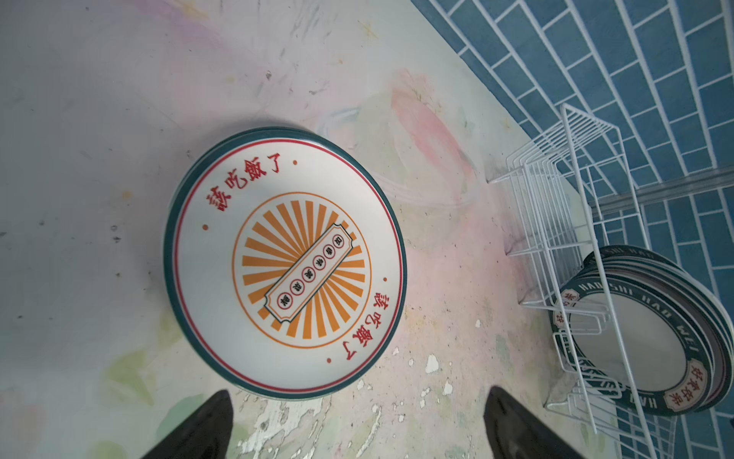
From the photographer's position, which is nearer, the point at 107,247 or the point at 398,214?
the point at 107,247

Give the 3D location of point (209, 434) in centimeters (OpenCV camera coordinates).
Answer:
(-4.4, 5.1, 7.6)

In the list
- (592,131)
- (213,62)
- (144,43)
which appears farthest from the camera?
(592,131)

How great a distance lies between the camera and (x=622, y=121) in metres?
0.519

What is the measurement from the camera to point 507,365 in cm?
36.2

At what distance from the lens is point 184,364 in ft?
0.529

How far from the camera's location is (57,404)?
13.0 centimetres

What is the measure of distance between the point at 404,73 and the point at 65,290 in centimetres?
38.0

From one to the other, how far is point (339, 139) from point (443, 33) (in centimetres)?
33.1

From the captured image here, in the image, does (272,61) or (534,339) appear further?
(534,339)

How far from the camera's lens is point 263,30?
23.1 cm

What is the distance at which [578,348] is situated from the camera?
41.6cm

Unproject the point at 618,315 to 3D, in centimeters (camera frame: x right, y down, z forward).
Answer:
(37.6, 8.6, 36.9)

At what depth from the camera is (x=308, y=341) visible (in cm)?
18.8

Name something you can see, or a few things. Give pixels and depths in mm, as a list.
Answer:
- sunburst plate (286, 262): 190 mm
- table (99, 159): 155 mm

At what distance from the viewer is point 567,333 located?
1.140ft

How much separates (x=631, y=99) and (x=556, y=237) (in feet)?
0.860
